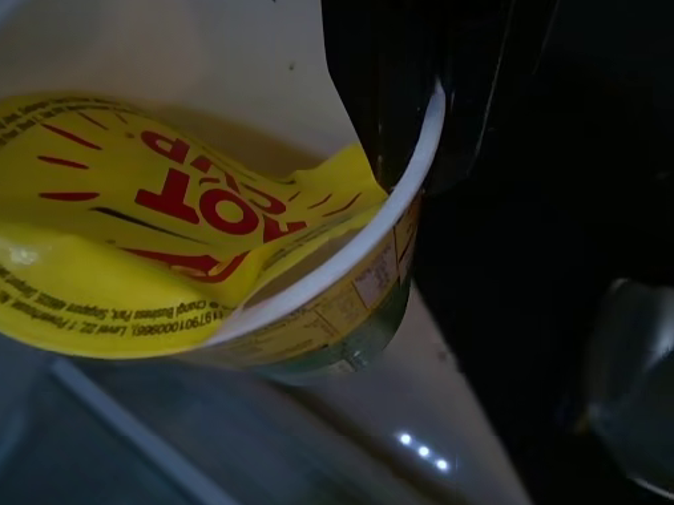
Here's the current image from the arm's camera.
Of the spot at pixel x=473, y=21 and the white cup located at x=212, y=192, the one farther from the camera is the white cup located at x=212, y=192.
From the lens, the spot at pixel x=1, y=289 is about 7.3 centimeters away.
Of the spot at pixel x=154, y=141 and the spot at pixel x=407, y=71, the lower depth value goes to the spot at pixel x=407, y=71.
